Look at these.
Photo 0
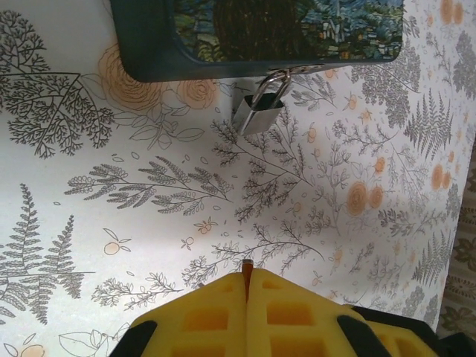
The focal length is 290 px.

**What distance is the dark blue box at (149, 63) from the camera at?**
roughly 138mm

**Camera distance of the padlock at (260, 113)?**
roughly 195mm

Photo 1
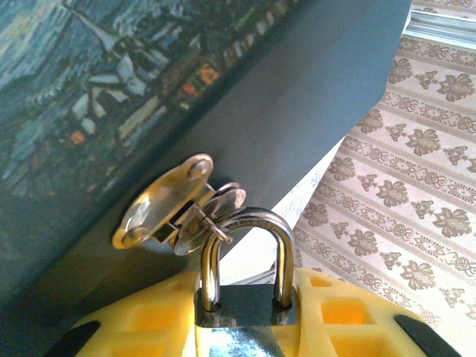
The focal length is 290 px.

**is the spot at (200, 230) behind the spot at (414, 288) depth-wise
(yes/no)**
no

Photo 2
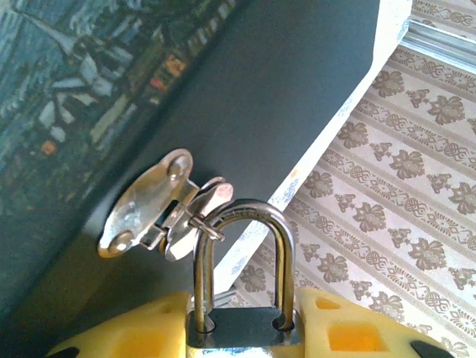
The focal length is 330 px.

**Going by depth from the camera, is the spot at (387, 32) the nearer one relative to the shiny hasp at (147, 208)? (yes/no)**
no

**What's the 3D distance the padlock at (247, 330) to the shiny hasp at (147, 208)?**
roughly 37mm

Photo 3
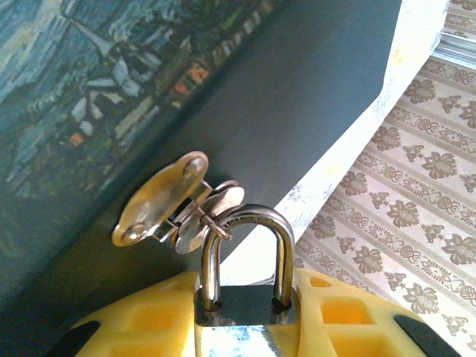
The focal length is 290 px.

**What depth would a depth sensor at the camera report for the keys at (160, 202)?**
roughly 61mm

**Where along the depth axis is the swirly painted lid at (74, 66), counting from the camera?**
roughly 50mm

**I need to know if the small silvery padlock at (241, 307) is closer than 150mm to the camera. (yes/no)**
yes

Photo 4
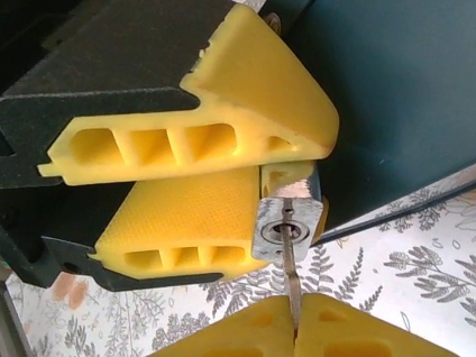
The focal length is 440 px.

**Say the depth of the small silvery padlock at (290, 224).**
roughly 109mm

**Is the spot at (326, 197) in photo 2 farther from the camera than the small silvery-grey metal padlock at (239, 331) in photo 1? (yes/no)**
yes

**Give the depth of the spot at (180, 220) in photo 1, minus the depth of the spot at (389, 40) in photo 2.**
-590mm

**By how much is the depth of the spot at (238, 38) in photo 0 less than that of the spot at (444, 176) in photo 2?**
564mm

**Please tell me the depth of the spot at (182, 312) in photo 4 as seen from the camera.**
roughly 352mm

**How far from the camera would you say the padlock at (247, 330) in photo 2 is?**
roughly 75mm

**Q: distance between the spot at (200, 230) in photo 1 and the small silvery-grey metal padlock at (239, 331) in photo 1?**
roughly 25mm

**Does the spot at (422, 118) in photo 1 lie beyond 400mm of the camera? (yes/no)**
yes

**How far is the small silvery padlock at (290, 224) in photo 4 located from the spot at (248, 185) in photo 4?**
roughly 26mm

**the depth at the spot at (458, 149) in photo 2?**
roughly 684mm

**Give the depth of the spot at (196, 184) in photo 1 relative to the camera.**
roughly 60mm

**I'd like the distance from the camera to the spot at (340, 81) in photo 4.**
roughly 111mm

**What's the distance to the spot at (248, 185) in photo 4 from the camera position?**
roughly 131mm

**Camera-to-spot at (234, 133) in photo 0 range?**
roughly 216mm

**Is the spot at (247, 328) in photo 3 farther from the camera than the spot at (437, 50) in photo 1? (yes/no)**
no

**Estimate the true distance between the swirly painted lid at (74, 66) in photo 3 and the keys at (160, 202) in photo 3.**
roughly 29mm

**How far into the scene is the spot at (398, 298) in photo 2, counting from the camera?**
roughly 678mm

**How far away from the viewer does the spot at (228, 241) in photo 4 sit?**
roughly 122mm

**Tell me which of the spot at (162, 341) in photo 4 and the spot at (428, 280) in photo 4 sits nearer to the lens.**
the spot at (428, 280) in photo 4

